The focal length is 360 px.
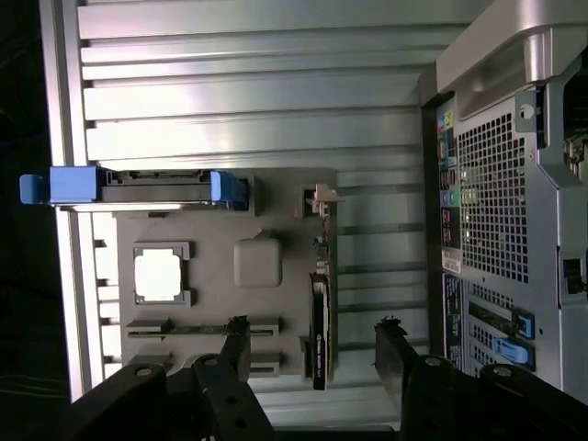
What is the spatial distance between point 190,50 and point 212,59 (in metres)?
0.023

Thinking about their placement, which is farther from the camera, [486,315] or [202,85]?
[202,85]

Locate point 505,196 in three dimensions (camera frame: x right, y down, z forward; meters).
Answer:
(0.146, -0.020, 0.247)

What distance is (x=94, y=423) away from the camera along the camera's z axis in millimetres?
73

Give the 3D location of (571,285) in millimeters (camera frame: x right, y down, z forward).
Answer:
(155, 34, 200)

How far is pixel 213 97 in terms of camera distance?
358 mm

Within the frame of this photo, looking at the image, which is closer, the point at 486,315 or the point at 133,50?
the point at 486,315

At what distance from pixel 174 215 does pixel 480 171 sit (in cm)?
27.4

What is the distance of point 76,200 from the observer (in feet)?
0.666

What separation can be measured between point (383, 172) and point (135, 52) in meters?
0.274

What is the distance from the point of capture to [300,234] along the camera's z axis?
1.178 feet

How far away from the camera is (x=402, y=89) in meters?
0.356

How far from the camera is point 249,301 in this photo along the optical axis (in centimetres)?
36.1

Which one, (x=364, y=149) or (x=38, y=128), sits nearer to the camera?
(x=364, y=149)

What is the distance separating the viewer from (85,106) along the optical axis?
1.177 feet

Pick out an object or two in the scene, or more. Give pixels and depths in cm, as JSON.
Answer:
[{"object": "gpu", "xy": [318, 362], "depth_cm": 29.1}]

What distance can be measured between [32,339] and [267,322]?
1.263 meters

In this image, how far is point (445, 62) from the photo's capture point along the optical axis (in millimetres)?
290
